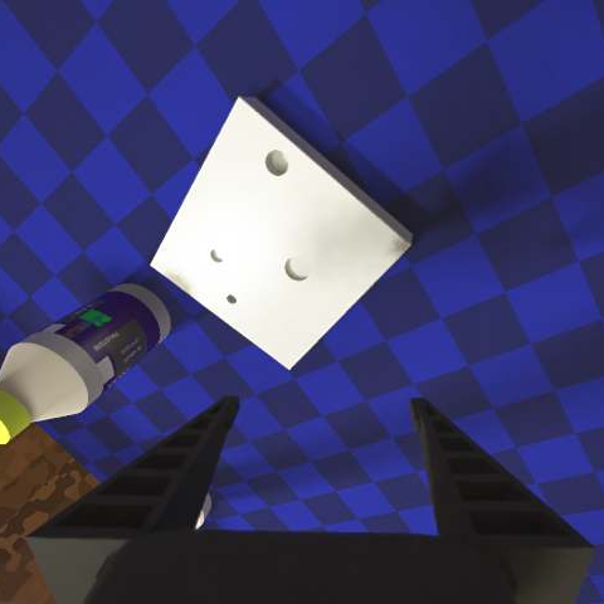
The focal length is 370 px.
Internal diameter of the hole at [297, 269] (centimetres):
2 centimetres
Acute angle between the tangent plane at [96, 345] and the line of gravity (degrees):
0 degrees
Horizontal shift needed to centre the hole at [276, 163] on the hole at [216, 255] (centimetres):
8 centimetres
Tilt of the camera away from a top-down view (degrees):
32 degrees
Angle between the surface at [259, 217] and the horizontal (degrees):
0 degrees
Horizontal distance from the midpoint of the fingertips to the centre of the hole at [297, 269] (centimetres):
5 centimetres
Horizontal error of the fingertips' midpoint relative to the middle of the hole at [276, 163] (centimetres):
10 centimetres
